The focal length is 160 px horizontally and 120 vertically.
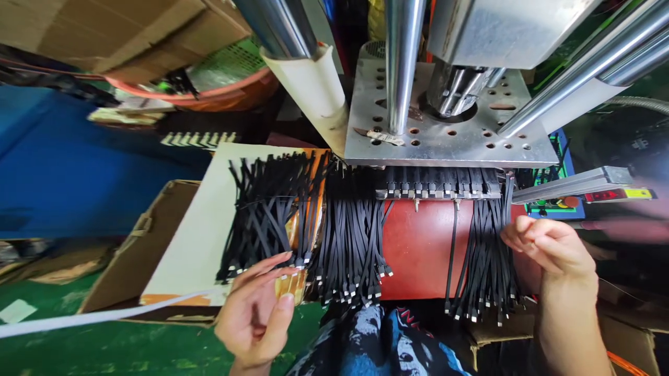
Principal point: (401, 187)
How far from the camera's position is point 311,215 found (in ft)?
1.066

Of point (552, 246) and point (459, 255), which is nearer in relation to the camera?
point (552, 246)

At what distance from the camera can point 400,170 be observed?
0.272 meters

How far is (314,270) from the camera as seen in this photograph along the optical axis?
0.278m

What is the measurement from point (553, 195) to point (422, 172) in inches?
8.86

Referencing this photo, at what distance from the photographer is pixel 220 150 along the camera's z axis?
0.366 metres

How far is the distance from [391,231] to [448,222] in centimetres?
12.2

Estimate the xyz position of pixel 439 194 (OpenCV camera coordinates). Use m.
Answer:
(0.062, 0.016, 0.266)

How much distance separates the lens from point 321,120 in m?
0.241

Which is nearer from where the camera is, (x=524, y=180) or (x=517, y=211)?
(x=517, y=211)

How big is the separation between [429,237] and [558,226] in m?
0.202

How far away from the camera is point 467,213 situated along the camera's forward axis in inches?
14.07

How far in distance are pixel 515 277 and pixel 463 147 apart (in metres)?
0.337

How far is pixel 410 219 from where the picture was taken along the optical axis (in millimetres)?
344

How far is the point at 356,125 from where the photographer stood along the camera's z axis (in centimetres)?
21.3

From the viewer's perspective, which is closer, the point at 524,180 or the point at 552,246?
the point at 552,246

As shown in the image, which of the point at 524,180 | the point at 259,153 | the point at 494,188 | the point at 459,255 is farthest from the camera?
the point at 524,180

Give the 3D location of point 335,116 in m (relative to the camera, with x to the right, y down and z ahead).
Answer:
(-0.096, -0.137, 0.239)

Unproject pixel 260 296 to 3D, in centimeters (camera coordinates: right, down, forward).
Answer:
(-18.5, 19.0, 21.4)

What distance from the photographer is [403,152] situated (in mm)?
203

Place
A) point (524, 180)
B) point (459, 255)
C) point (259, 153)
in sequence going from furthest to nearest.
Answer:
point (524, 180), point (259, 153), point (459, 255)

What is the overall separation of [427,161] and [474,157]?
61mm

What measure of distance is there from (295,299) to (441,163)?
375 mm
